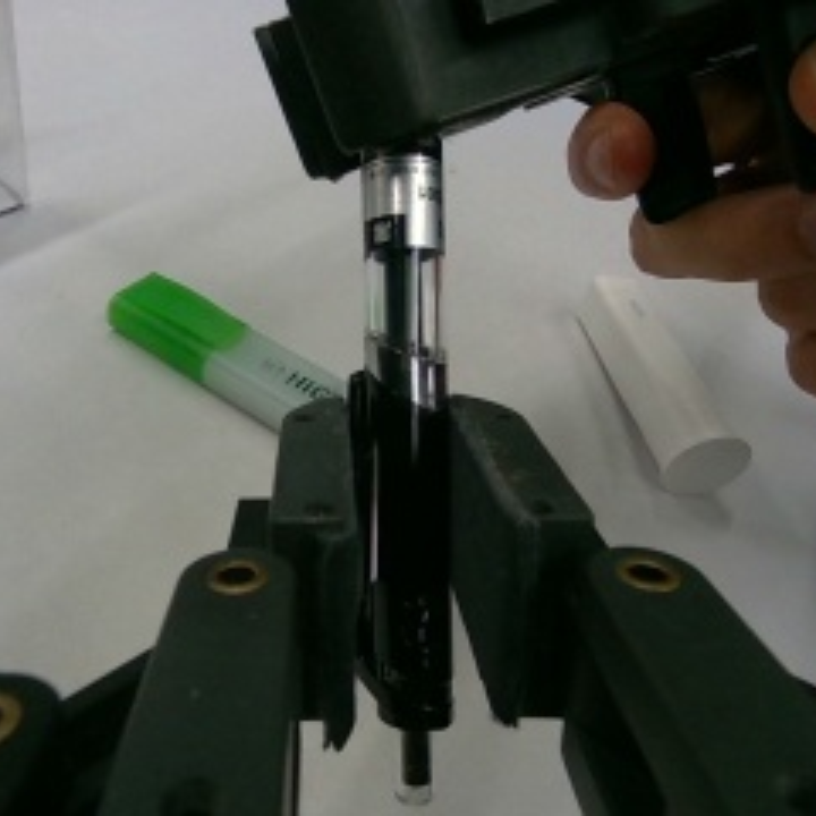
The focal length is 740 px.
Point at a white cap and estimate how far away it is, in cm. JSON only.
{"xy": [661, 385], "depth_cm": 24.0}
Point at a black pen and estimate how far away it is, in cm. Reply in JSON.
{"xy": [402, 511], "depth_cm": 9.2}
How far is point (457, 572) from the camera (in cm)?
9.0
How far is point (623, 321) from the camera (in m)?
0.263
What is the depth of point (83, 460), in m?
0.201
